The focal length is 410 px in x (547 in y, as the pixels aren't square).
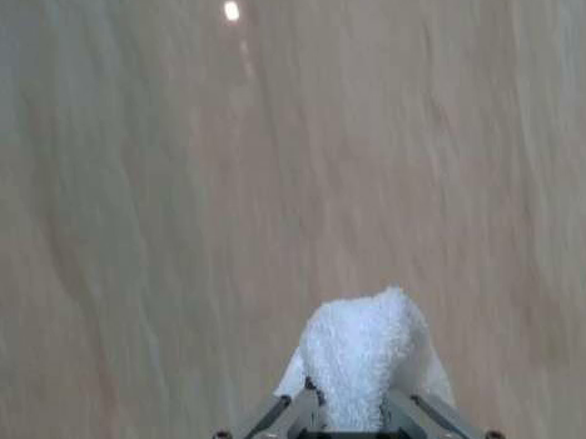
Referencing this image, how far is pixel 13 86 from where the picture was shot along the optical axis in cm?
29.4

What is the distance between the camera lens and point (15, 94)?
0.29m

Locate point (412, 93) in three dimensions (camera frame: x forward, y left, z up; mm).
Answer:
(300, -90, 71)

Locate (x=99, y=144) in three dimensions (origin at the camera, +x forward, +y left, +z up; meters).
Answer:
(0.297, 0.136, 0.039)

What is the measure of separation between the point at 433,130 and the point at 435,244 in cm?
6.6

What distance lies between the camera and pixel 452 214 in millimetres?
304

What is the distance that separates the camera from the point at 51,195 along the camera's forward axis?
29.7cm

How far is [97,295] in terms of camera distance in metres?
0.30

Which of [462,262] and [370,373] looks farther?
[462,262]

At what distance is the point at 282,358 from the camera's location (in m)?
0.31

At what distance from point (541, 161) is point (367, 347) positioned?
8.47 inches

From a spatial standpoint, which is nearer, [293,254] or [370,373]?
[370,373]

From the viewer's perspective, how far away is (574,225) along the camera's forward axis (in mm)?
302

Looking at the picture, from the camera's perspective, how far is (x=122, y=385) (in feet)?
1.00

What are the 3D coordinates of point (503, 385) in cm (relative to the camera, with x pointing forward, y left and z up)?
(31.0, -17.4, -10.3)

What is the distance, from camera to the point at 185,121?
297mm

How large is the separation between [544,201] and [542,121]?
1.84 inches

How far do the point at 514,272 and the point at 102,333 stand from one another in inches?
12.57

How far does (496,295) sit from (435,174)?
0.295 feet

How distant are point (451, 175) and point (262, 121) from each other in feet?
0.48
